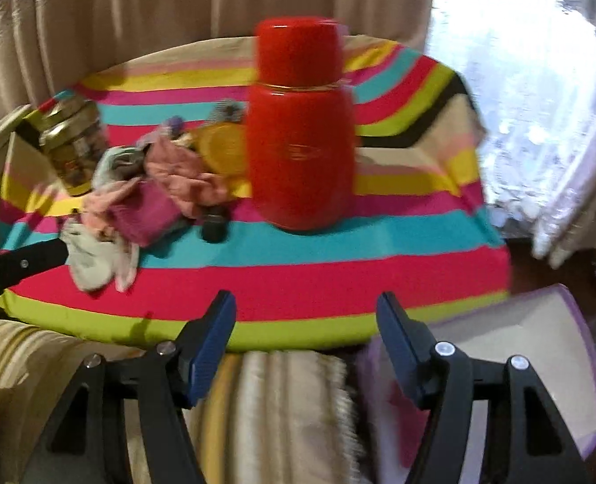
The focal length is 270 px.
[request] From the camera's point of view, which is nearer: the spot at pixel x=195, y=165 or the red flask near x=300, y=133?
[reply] Closer: the red flask near x=300, y=133
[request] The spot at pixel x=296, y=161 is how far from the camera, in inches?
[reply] About 9.7 inches.
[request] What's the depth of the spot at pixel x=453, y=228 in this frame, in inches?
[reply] 12.5 inches from the camera.
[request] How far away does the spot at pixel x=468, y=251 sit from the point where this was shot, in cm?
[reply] 29.4 centimeters or so.
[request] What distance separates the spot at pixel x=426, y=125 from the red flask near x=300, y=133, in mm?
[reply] It's about 293 millimeters.
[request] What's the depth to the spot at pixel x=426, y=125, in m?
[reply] It's about 0.398 meters away.
